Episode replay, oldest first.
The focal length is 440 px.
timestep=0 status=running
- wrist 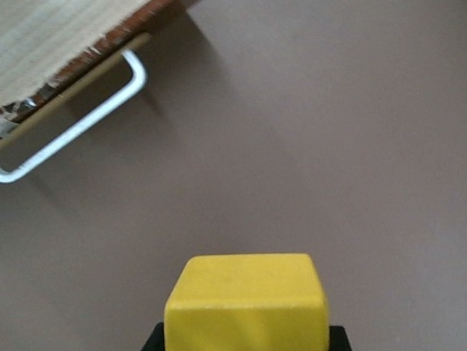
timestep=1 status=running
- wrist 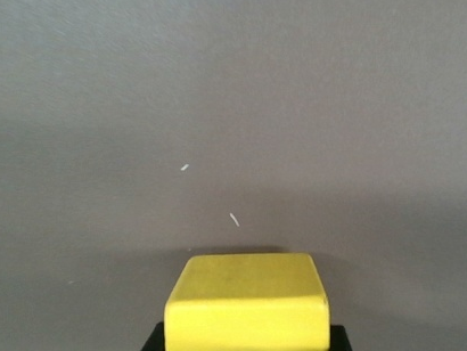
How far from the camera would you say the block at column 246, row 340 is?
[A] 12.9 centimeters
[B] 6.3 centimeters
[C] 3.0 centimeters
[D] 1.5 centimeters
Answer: A
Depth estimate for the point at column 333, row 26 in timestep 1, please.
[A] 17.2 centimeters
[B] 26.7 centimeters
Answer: A
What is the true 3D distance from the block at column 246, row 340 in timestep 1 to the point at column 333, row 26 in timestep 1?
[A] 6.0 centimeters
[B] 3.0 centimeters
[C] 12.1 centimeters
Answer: C
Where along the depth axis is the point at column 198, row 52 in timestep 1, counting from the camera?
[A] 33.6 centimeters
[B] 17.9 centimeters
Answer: B
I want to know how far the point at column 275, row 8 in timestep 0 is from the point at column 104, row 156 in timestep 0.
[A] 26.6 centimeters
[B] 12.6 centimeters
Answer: A
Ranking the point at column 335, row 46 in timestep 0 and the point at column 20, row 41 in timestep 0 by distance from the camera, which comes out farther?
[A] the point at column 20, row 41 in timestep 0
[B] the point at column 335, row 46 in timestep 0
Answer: B
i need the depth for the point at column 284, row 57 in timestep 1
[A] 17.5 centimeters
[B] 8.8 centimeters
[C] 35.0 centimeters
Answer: A
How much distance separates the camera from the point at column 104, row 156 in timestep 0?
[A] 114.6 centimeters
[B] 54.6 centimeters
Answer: B
